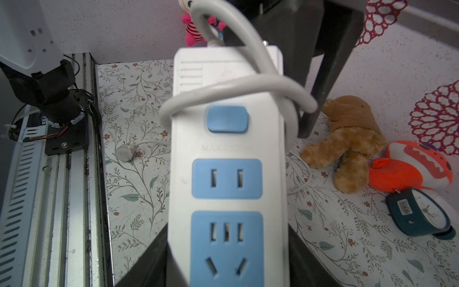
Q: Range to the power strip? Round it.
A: Looks like 0.07 m.
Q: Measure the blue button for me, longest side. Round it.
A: That's around 0.02 m.
